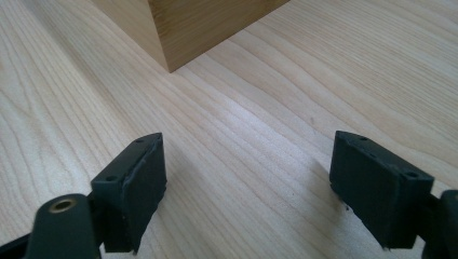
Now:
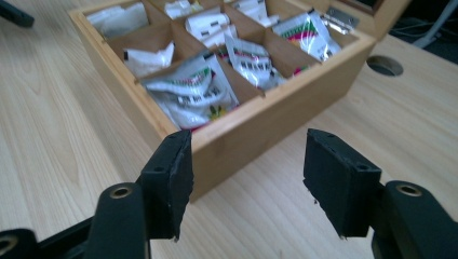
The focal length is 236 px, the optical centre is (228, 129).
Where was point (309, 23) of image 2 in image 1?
out of view
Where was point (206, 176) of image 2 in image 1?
[188, 10]
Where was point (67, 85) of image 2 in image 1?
out of view
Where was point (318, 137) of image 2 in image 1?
on the gripper
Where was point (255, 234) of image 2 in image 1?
[271, 101]
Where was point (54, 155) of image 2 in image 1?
out of view
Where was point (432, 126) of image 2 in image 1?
out of view
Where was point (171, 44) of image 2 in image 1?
out of view
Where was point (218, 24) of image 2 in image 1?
out of view
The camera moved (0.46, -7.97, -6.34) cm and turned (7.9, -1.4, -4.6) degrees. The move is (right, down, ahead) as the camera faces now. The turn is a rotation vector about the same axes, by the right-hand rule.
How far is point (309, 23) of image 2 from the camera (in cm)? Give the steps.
Match in image 1: out of view, so can't triangulate
Depth ≈ 25.8 cm
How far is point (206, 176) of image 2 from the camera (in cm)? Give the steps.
Match in image 1: (188, 10)
Lens distortion: small
Without the rotation = (188, 10) rotated by (-7.9, 1.4, 4.6) degrees = (204, 46)
Parallax in y = 46 - 176 = -130 px
Pixels from centre = 46 - 129 = -83 px
Depth = (focal length * move down - pixels from centre * move ahead) / parallax = (236 * (-7.97) - (-83) * (-6.34)) / (-130) = (-1880.92 - 526.22) / (-130) = -2407.14 / (-130) = 18.5 cm
